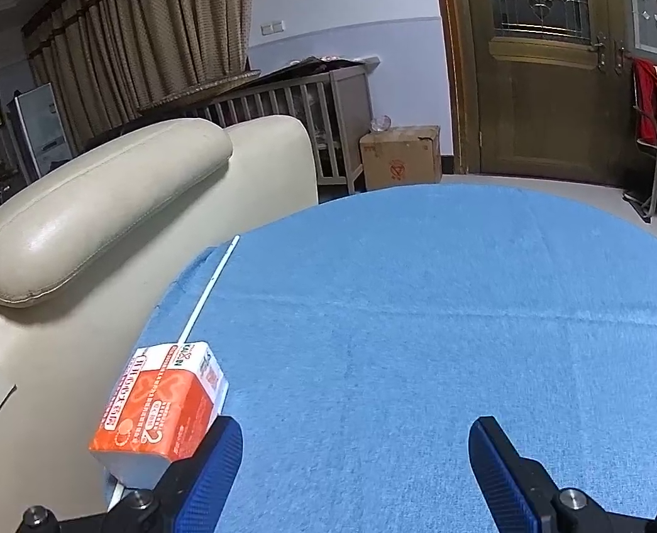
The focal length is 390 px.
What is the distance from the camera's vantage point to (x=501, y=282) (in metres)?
0.453

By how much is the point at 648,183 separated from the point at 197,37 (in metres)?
3.469

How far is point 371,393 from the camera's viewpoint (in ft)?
1.130

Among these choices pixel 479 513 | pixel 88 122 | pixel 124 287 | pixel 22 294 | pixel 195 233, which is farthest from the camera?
pixel 88 122

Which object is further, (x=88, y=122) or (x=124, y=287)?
(x=88, y=122)

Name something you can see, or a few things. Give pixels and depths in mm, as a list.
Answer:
- thin white stick (209, 287): 566 mm
- blue cloth (417, 331): 405 mm
- wooden door (574, 49): 1824 mm
- cream leather sofa (58, 243): 375 mm
- cardboard box (401, 156): 2180 mm

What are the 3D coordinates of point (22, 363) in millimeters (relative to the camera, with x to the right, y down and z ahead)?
(-364, 96, 338)

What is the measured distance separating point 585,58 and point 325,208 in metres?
2.332

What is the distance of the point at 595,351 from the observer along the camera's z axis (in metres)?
0.324

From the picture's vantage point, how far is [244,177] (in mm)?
750

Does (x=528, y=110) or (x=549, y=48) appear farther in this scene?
(x=528, y=110)

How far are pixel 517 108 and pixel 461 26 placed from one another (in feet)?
2.155

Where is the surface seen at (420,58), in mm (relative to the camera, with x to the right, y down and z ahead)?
(570, -1387, 2213)

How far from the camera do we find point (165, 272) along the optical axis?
574 millimetres

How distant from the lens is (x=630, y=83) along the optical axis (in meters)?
1.748

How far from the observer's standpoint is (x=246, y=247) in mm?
668

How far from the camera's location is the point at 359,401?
1.110 ft

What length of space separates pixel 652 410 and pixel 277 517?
0.351m
